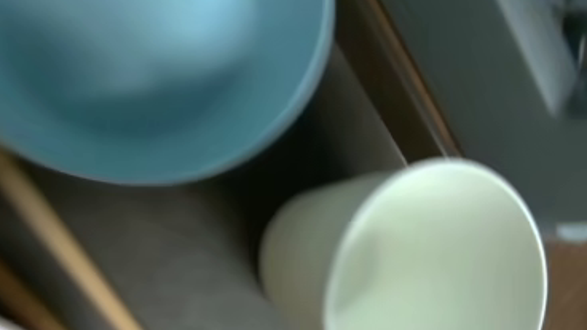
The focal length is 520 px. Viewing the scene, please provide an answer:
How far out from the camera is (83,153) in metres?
0.156

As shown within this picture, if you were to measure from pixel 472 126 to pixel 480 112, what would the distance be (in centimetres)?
1.1

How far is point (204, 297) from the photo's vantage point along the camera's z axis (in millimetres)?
200

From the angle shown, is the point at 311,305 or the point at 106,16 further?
the point at 106,16

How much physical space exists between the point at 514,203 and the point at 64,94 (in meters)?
0.152

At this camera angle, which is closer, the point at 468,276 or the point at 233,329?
the point at 468,276

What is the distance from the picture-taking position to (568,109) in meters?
0.189

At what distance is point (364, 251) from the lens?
0.213 m

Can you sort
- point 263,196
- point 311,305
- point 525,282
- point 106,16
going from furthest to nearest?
point 263,196 > point 106,16 > point 525,282 > point 311,305

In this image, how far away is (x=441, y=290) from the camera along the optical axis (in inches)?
7.17

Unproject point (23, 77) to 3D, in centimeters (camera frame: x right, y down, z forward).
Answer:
(-8.8, -2.8, 17.3)

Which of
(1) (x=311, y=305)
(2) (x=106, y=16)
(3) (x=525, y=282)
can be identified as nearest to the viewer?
(1) (x=311, y=305)

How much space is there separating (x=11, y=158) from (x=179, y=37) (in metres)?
0.072

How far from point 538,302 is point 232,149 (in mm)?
106

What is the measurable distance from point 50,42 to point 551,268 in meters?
0.257

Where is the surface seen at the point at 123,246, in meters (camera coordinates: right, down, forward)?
(-0.062, 0.030, 0.190)

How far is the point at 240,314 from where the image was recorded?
20.5 cm

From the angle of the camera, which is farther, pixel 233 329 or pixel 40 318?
pixel 233 329

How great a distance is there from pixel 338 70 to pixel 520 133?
0.260 ft

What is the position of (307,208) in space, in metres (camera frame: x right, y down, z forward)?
(0.005, 0.015, 0.181)

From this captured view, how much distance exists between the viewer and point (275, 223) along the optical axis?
0.673 ft

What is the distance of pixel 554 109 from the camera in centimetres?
19.2

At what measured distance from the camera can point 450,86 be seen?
227 mm
